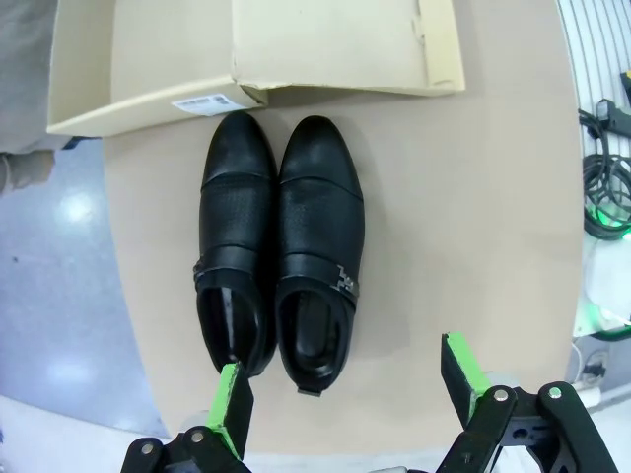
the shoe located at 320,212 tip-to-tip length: 28 cm
